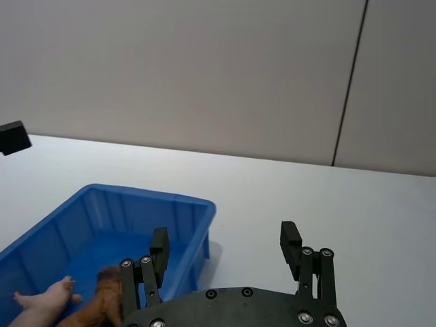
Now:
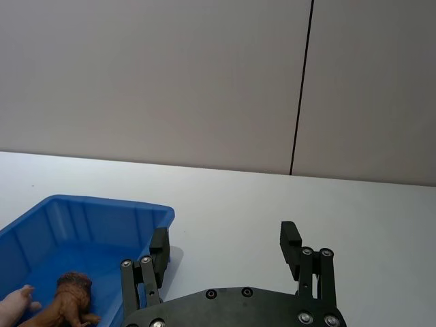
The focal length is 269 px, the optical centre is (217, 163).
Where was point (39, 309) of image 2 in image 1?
[80, 302]
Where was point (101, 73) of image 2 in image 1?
[135, 56]
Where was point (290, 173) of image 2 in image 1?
[332, 164]
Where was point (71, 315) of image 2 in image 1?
[112, 314]
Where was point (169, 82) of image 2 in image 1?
[206, 65]
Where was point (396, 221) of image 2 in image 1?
out of view
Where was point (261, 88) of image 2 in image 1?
[307, 71]
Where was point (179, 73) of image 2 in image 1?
[216, 54]
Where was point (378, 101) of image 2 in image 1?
out of view
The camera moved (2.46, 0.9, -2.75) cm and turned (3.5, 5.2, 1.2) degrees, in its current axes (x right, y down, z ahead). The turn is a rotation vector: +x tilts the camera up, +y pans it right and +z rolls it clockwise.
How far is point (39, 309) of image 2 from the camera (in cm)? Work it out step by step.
Match in image 1: (80, 302)
Lens distortion: small
With the camera's turn undone = (80, 302) rotated by (-3.5, -5.2, -1.2) degrees = (45, 335)
Shift in y = 335 - 309 = 26 px
Pixels from centre = 335 - 163 = 172 px
Depth = (focal length × move down - pixels from centre × move ahead) / shift = (269 × 0.9 - 172 × (-2.75)) / 26 = (242.1 - (-473)) / 26 = 715.1 / 26 = 27.5 cm
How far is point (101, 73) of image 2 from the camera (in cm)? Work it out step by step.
Match in image 1: (135, 56)
Lens distortion: small
With the camera's turn undone = (135, 56) rotated by (-3.5, -5.2, -1.2) degrees = (108, 73)
Shift in x = 108 - 101 = 7 px, too small to triangulate
Estimated depth ≈ 55.4 cm
